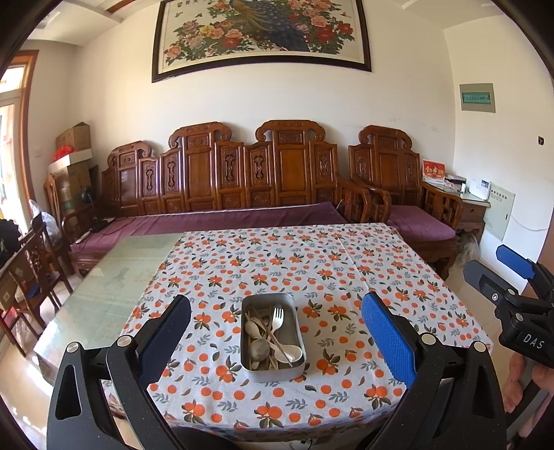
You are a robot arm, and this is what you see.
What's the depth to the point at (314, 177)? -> About 1.533 meters.
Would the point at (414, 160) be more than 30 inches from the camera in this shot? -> Yes.
